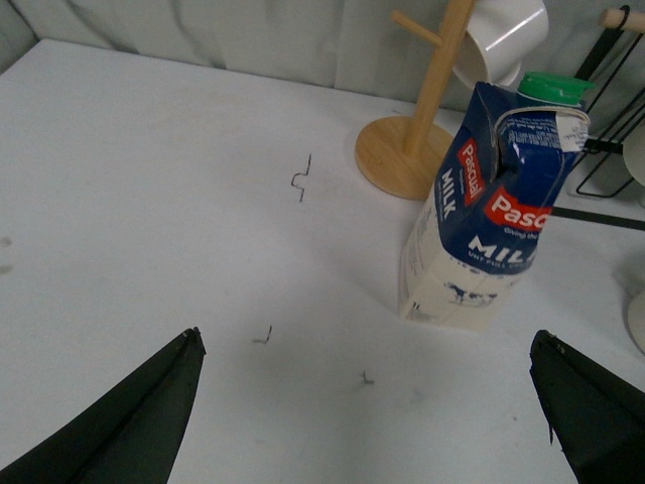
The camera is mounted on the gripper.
From the camera's view, which side of the cup seen at [505, 29] should I push, left or right, to slide it toward the wooden mug tree seen at [401, 150]?
right

Suppose a sound pulse were emitted from the camera. Which would it hit sooner, the cup seen at [505, 29] or the green cap seen at [551, 88]?
the green cap

Which direction, left or right as seen by the camera, moves the wooden mug tree seen at [401, 150] horizontally farther from the cup seen at [505, 29]?
left

Suppose we store range-from-camera for the green cap seen at [551, 88] and the cup seen at [505, 29]. Which gets the minimum of the two ranges, the green cap seen at [551, 88] or the cup seen at [505, 29]?
the green cap

If the gripper's shell got scuffed by the green cap seen at [551, 88], which side, left or right in the camera's view, would the scuff most likely be on?
right

